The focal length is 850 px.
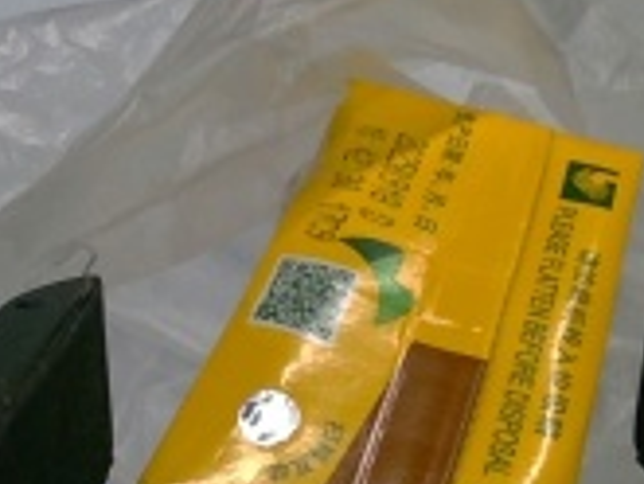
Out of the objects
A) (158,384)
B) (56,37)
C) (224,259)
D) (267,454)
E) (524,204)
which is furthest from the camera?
(56,37)

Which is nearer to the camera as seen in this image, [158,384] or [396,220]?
[396,220]

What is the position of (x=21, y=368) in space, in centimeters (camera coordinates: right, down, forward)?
(-2.7, 1.2, 7.5)

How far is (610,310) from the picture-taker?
0.10 meters

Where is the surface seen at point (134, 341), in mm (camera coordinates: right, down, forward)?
(-47, 25, 210)

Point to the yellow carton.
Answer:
(411,403)

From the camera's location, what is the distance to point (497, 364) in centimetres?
8.9

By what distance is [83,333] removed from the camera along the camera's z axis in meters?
0.09

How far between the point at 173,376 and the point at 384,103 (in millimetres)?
112

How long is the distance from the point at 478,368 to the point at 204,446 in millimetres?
29

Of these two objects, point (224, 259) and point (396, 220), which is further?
point (224, 259)

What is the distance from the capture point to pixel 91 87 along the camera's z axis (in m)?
0.27

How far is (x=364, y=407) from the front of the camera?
85 mm

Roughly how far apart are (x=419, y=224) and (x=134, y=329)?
12.9 centimetres

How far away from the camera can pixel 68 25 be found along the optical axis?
11.16 inches

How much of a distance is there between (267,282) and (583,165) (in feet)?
0.14

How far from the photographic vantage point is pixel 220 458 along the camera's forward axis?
0.268ft

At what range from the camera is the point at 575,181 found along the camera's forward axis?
107mm
